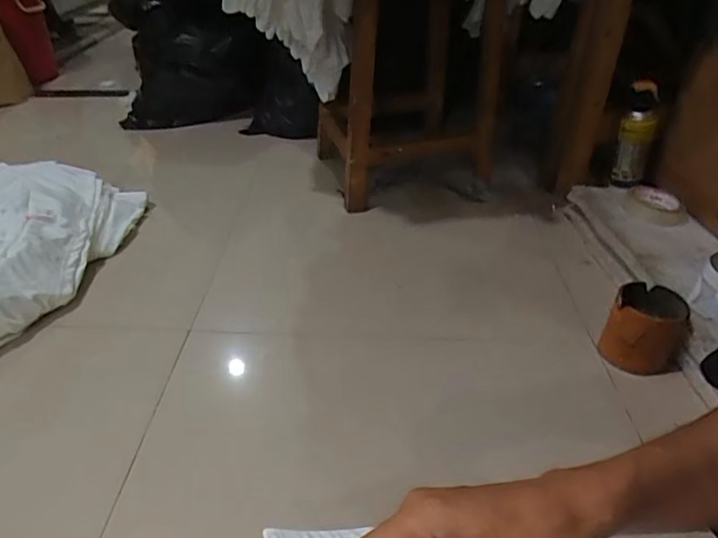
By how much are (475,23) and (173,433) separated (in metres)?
1.171

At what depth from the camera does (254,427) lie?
2.101ft

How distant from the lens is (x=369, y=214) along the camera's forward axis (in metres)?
1.072

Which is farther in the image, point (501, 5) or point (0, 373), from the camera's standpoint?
point (501, 5)

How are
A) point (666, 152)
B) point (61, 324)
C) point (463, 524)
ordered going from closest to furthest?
point (463, 524) < point (61, 324) < point (666, 152)

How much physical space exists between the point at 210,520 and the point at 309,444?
0.459 feet

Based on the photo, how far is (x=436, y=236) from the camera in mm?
1037

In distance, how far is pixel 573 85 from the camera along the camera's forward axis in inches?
43.78

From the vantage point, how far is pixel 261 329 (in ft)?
2.577

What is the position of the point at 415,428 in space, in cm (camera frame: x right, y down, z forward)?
(6.9, 20.0, 66.0)

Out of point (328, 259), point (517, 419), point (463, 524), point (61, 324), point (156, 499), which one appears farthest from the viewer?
point (328, 259)

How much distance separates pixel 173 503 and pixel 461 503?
1.402 ft

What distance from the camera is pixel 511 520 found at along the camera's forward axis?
27.1cm

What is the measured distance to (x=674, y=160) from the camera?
1.057m

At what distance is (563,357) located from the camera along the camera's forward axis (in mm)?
790

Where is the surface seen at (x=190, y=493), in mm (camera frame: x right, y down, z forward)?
(-196, 260, 592)

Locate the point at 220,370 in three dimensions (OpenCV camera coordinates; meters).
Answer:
(-0.192, 0.140, 0.706)

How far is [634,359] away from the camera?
734 mm

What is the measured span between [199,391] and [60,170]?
69.5cm

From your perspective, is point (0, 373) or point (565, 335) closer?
point (0, 373)

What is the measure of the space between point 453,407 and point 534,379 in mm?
137

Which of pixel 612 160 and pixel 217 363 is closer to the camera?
pixel 217 363

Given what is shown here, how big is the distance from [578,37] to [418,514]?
1.072 metres
